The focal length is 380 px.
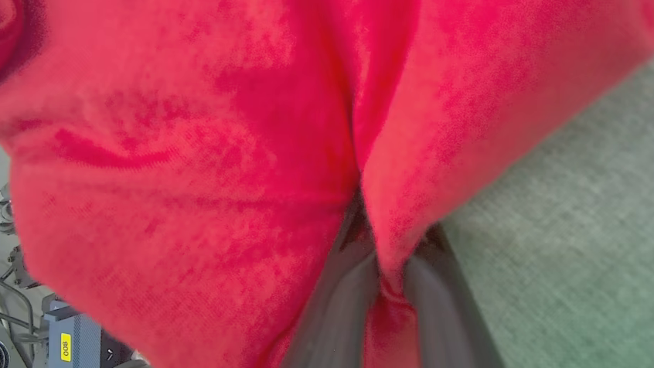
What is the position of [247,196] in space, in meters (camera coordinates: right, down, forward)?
(-0.018, 0.003, 0.093)

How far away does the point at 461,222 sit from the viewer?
8.5cm

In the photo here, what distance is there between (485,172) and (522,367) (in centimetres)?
4.8

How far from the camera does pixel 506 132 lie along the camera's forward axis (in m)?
0.069

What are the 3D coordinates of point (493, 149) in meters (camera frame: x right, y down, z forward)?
(0.032, -0.007, 0.070)

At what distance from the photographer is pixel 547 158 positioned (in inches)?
2.91

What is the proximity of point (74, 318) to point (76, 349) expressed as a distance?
35 mm

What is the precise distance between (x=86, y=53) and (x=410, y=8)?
78 mm

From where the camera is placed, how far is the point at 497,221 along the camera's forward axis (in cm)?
8.0

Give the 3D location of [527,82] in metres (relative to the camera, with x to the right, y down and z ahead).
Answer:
(0.036, -0.018, 0.063)

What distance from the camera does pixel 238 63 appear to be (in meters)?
0.084

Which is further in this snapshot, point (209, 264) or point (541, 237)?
point (209, 264)

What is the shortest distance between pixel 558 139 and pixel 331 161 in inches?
2.01

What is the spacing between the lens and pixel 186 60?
89mm

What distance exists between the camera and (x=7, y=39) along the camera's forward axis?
4.01 inches

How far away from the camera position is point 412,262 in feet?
0.249

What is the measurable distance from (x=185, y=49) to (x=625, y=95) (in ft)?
0.308

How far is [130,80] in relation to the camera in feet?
0.318

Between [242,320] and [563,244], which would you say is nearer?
[563,244]

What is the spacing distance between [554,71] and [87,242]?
11.6 cm
